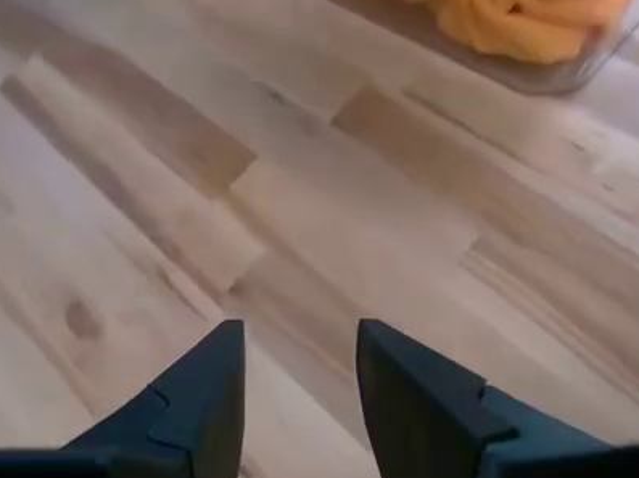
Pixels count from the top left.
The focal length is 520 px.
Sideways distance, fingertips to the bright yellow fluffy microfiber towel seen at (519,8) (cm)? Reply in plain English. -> Best guess: 13.1 cm to the right.
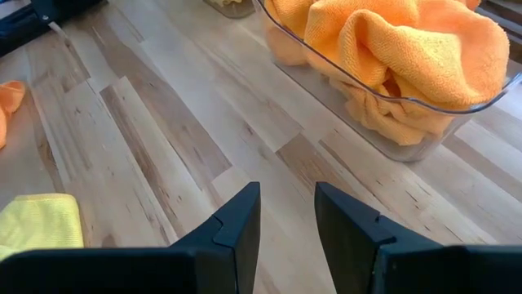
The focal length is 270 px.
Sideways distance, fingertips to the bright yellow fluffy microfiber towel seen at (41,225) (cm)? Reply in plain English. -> Best guess: 25.4 cm to the left.
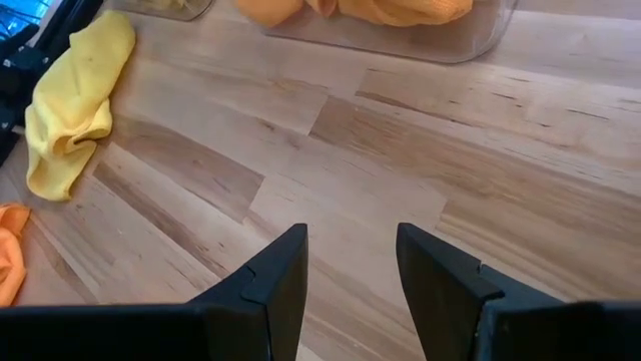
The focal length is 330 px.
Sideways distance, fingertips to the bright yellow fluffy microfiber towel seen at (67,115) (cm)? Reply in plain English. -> Best guess: 31.8 cm to the left.
